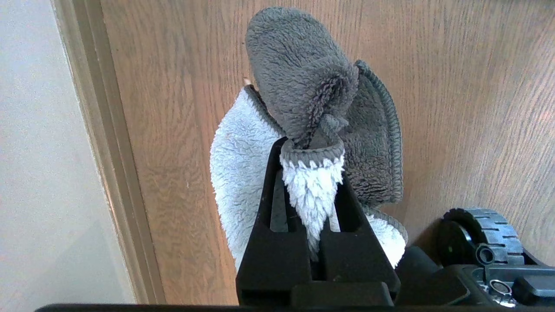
Measured from the camera, pixel (522,183) is 51.3 centimetres away.
From the lens, pixel (50,65) is about 32.9 centimetres away.
Out of pixel (530,124) and pixel (70,175), the one further from the camera is pixel (530,124).
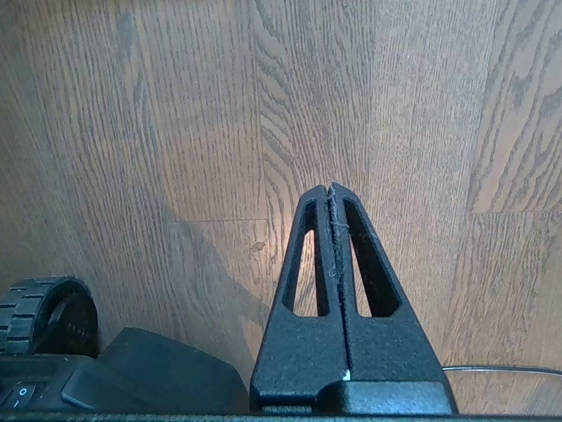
Measured from the camera, the floor seen at (156,116) is 43.7 centimetres away.
From the lens, pixel (497,130) is about 41.7 centimetres away.
Out of pixel (267,288) and pixel (216,88), the one further from the camera is pixel (267,288).
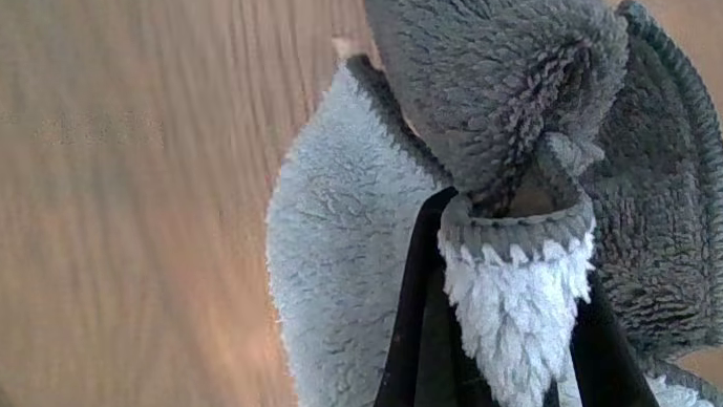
Measured from the camera, pixel (29,183) is 34.9 centimetres away.
From the lens, pixel (0,21) is about 31.0 centimetres away.
Out of pixel (317,76) and pixel (18,380), the one further from the camera is pixel (18,380).
